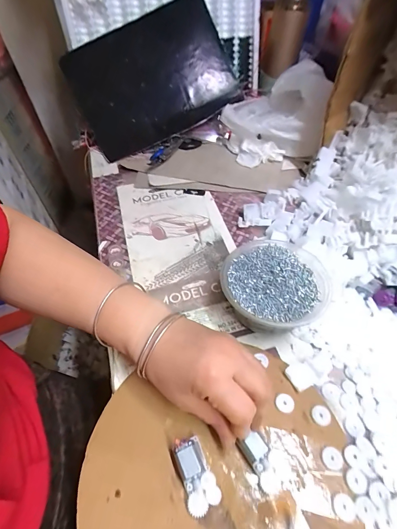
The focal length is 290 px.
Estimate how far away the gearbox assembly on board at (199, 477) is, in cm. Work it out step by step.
Edge pixels: (183, 440), (204, 517)
Real span ≈ 6.6 cm
Span in pixels = √((204 − 183)² + (517 − 440)²) = 80 px
Distance = focal length × real span / span in pixels = 290 × 6.6 / 80 = 23.9 cm
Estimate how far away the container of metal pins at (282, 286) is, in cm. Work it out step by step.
Edge pixels: (220, 285), (331, 285)
Real span ≈ 12.5 cm
Span in pixels = 331 − 220 = 111 px
Distance = focal length × real span / span in pixels = 290 × 12.5 / 111 = 32.7 cm
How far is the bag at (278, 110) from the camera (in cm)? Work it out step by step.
Edge pixels: (221, 112), (325, 112)
Real span ≈ 18.8 cm
Span in pixels = 325 − 221 = 104 px
Distance = focal length × real span / span in pixels = 290 × 18.8 / 104 = 52.4 cm
